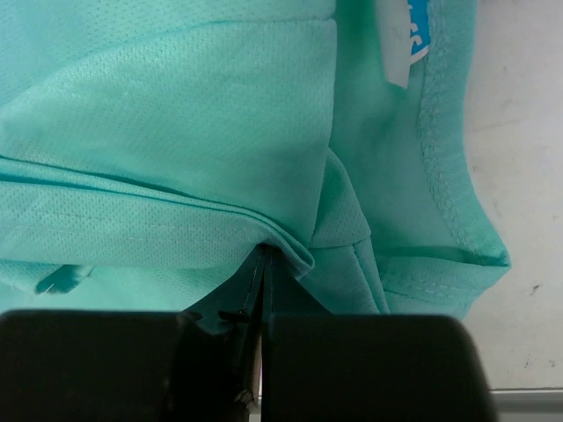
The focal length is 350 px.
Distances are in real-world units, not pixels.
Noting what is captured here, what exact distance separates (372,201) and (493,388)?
5.83 inches

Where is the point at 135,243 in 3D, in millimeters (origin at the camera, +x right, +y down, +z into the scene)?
(-54, 10, 127)

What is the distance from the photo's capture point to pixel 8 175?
0.119 metres

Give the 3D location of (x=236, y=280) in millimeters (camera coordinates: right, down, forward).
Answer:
(-14, 19, 103)

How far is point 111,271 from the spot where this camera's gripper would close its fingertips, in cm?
6.9

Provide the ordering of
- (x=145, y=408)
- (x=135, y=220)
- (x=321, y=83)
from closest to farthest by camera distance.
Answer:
(x=145, y=408) → (x=321, y=83) → (x=135, y=220)

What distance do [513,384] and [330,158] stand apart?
172 millimetres

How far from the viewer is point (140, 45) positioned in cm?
9.8

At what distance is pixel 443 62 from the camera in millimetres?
96

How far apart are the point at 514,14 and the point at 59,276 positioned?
7.18 inches

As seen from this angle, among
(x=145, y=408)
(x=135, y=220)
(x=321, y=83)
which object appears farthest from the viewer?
(x=135, y=220)

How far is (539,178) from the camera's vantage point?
11.3cm

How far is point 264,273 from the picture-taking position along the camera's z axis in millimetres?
109

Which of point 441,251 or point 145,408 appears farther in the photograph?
point 441,251

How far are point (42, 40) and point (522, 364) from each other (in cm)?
24.5

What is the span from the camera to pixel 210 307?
0.268ft

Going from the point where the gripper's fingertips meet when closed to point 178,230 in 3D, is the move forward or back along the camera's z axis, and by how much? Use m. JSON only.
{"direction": "back", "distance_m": 0.024}

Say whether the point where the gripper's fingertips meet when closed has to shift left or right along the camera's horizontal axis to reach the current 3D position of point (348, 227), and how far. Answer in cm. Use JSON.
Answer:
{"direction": "right", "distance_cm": 3.1}

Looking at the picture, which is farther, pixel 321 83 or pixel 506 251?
pixel 506 251

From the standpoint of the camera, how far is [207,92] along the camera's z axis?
0.103 m

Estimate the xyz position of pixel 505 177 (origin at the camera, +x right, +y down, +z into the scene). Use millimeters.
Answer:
(75, -13, 114)

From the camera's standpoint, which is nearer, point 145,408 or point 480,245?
point 145,408

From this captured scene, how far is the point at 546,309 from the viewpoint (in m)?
0.149

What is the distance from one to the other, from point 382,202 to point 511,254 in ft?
0.188

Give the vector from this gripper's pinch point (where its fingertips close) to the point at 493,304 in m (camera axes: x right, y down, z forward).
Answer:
(0.100, 0.023, 0.002)

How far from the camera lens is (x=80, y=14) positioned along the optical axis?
0.318ft

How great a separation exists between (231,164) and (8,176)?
0.079 meters
